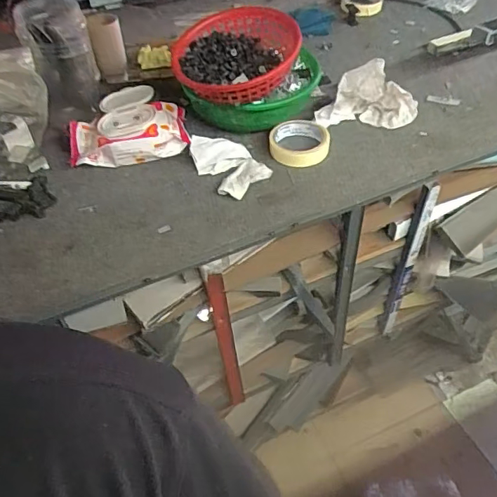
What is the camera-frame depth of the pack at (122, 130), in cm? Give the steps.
Edges: (69, 146), (184, 123)
Physical size parallel to the image plane ~ 18.7 cm
Size in the image = sqrt((184 - 69)**2 + (146 - 123)**2) = 117 px
Focal length ~ 500 px
Depth = focal length * physical size / size in the image = 500 * 18.7 / 117 = 79.9 cm
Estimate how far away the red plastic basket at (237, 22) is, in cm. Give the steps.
Edges: (171, 49), (301, 49)
Physical size parallel to the image plane ~ 19.5 cm
Size in the image = 301 - 171 = 130 px
Depth = focal length * physical size / size in the image = 500 * 19.5 / 130 = 75.0 cm
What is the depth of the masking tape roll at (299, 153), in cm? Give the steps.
Edges: (268, 144), (330, 144)
Physical size parallel to the image plane ~ 9.8 cm
Size in the image = 330 - 268 = 62 px
Depth = focal length * physical size / size in the image = 500 * 9.8 / 62 = 79.0 cm
